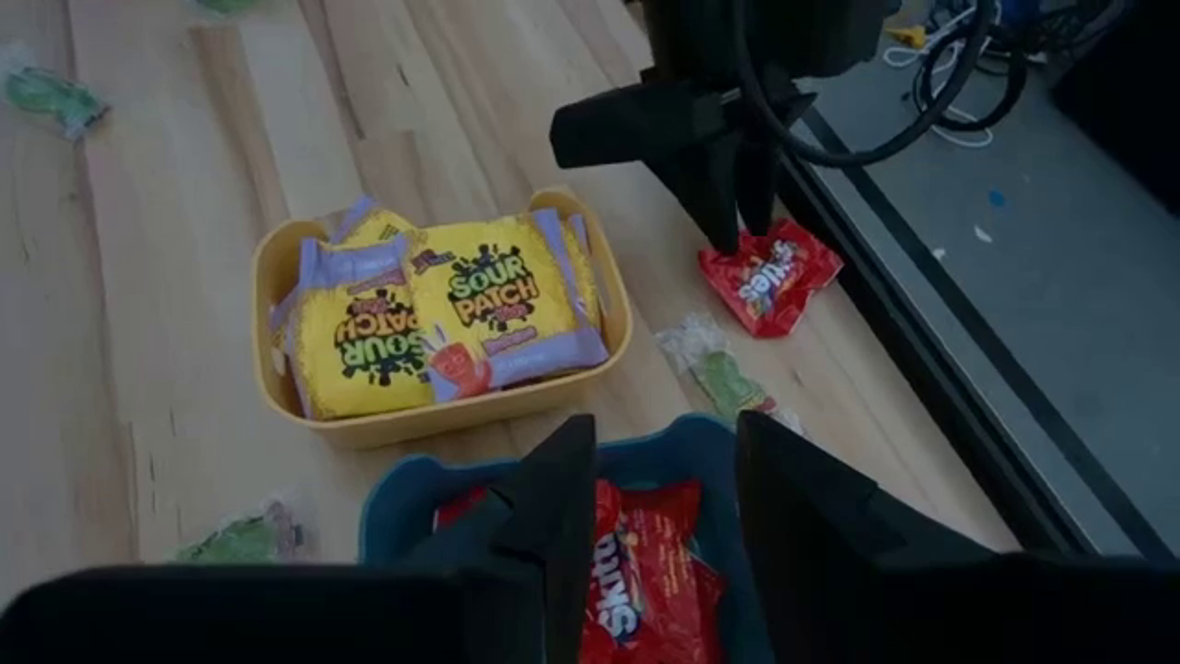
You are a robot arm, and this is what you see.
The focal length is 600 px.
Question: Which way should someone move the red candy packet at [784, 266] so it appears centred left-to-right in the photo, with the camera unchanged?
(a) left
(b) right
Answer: a

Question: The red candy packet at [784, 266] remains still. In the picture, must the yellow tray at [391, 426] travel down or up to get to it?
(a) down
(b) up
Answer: b

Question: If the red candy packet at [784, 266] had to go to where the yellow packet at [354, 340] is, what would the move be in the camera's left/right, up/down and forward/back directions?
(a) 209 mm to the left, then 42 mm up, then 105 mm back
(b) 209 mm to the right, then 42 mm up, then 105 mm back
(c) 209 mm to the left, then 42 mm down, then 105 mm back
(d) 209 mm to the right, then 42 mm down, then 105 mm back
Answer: c

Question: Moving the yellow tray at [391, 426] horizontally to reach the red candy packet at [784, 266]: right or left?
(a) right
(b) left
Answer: a

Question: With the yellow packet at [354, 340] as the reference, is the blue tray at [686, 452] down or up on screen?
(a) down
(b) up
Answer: a

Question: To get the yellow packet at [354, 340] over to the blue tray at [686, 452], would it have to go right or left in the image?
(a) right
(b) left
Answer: a

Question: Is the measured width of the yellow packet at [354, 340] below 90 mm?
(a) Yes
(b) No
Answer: a

